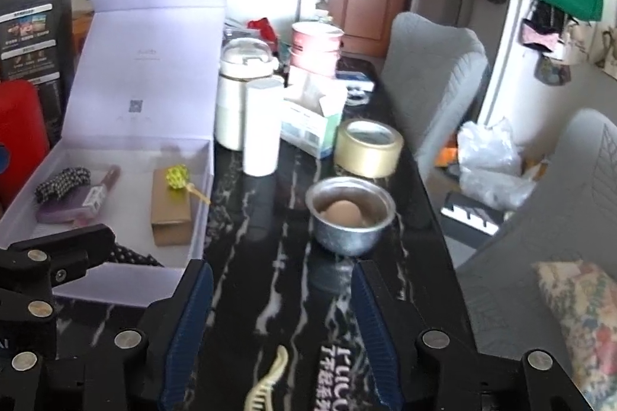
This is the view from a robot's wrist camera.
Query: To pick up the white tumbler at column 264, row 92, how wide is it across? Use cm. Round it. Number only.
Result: 5
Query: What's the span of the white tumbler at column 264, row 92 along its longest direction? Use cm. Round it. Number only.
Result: 14
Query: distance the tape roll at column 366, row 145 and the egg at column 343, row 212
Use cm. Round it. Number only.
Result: 15
